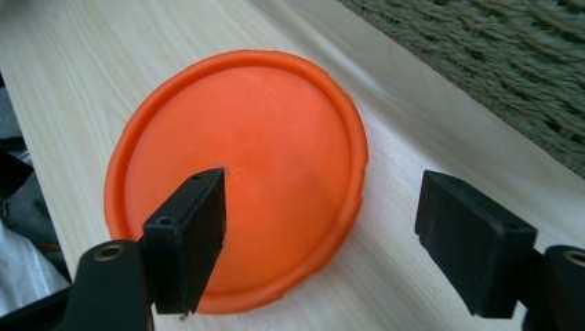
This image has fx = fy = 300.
Please report the distance between the lens and pixel 171,95. Use inches. -> 7.6 inches
Range to pixel 283,151? Use inches. -> 6.7 inches
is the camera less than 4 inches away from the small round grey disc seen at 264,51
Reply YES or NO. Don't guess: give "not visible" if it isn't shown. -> not visible
Find an orange disc and give the pixel. Don't guess: give "not visible" if it isn't shown. -> 240,179
